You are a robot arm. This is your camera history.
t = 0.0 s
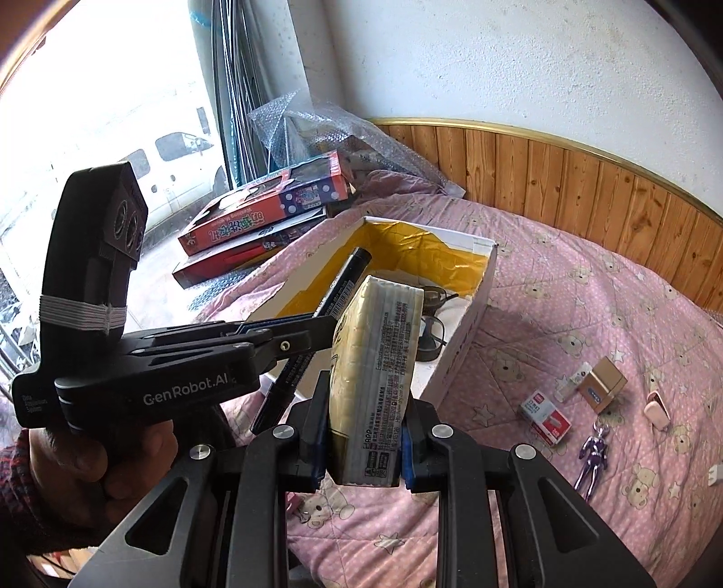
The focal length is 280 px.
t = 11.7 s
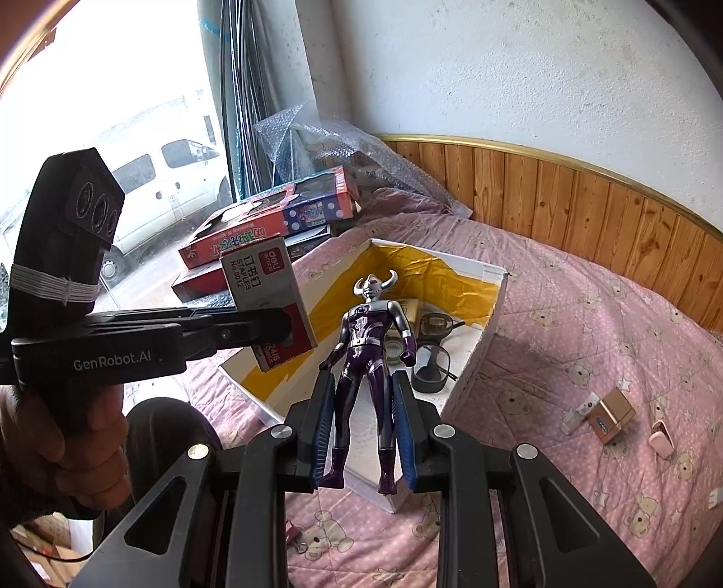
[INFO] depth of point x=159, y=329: 3 inches
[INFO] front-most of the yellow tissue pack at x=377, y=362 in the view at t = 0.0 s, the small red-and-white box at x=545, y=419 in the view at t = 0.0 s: The yellow tissue pack
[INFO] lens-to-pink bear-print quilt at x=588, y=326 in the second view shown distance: 15 inches
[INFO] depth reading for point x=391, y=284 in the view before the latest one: 4 inches
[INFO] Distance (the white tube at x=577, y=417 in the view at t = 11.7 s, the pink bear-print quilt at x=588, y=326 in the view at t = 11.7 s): 8 inches
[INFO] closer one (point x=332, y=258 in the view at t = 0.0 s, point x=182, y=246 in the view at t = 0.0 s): Point x=332, y=258 in the view at t = 0.0 s
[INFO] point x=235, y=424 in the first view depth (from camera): 13 inches
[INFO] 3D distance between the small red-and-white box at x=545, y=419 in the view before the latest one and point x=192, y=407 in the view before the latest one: 13 inches
